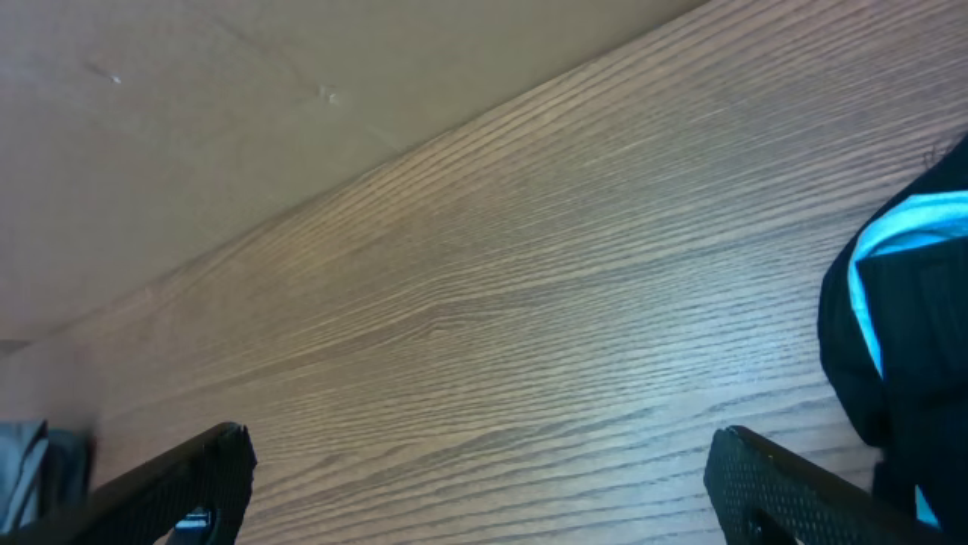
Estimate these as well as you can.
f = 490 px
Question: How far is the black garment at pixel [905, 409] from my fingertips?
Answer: 22.7 cm

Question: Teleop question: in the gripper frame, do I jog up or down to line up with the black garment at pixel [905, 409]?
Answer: down

